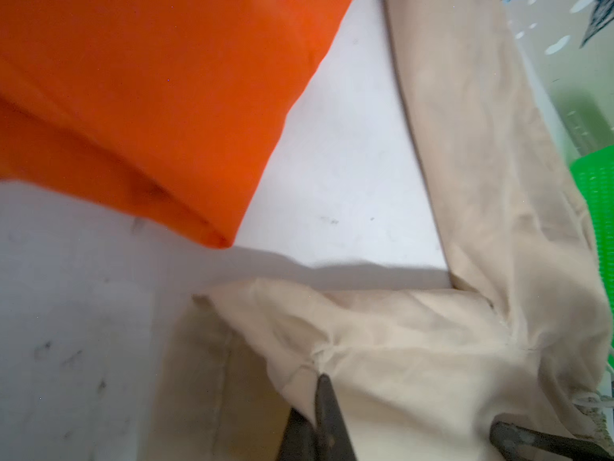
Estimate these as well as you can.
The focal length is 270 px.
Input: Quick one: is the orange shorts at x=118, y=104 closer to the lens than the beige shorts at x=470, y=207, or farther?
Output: closer
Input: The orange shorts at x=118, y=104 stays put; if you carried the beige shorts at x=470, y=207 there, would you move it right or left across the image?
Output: left
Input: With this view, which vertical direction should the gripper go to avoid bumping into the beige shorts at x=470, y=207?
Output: down
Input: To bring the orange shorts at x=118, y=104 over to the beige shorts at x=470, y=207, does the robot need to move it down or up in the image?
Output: down
